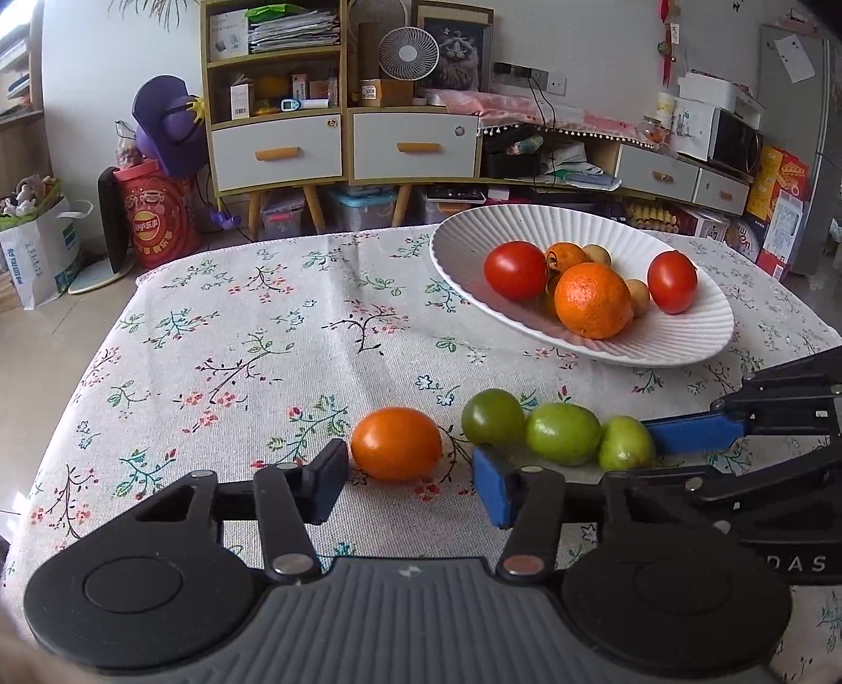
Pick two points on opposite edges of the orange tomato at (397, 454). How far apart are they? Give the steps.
Actual size ≈ 3.0 cm
Opposite edges: (392, 407), (401, 483)
Apparent size = sqrt((401 - 392)^2 + (483 - 407)^2) = 77 px
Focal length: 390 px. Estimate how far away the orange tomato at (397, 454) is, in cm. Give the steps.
Distance = focal length * actual size / apparent size = 390 * 3.0 / 77 = 15.2 cm
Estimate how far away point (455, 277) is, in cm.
21.0
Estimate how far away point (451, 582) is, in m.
0.053
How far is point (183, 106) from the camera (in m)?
0.799
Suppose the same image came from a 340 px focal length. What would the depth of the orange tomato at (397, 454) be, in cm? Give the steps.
Distance = focal length * actual size / apparent size = 340 * 3.0 / 77 = 13.2 cm
